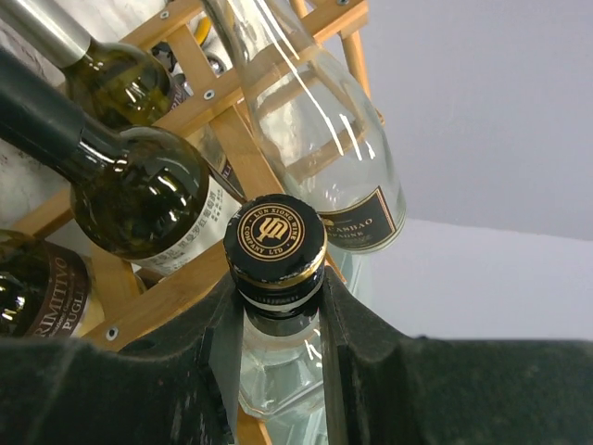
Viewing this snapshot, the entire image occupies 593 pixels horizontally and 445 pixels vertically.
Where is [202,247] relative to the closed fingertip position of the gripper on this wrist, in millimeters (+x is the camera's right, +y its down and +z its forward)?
(-47, -7, 48)

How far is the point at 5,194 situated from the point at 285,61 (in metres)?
0.23

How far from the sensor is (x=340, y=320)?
0.287 ft

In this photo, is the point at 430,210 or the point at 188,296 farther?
the point at 430,210

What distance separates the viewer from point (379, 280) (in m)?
0.76

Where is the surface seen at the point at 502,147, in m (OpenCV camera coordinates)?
(0.356, -0.135, 0.631)

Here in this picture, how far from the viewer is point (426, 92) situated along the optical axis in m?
0.61

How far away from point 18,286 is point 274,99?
177 mm

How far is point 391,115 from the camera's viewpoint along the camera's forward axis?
66.5 centimetres

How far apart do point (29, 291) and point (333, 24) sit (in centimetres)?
24.0

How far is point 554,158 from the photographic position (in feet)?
2.00

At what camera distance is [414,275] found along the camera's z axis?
29.54 inches

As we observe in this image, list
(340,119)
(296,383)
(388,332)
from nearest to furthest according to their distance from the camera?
(388,332), (296,383), (340,119)

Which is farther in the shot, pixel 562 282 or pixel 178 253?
pixel 562 282

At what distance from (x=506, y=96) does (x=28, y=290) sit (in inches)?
25.67

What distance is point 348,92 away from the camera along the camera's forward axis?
217 mm

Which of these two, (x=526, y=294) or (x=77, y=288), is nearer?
(x=77, y=288)

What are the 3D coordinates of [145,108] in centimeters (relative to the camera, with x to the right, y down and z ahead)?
(-10.3, -7.7, 24.0)

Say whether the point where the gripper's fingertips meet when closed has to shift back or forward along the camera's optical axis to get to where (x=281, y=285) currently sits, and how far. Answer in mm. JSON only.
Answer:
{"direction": "back", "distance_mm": 51}

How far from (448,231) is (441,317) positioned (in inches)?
8.30

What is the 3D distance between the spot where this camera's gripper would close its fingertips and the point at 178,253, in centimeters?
7.1

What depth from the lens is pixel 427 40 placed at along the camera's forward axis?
1.816 ft

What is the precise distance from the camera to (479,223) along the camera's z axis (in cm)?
76.9

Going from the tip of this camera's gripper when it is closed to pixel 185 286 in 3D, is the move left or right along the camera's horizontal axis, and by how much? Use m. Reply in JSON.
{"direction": "left", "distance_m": 0.054}

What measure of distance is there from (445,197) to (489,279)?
0.608 feet

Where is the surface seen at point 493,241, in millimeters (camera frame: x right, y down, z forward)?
(410, 34, 763)

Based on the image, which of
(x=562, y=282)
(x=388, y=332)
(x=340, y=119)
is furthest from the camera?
(x=562, y=282)
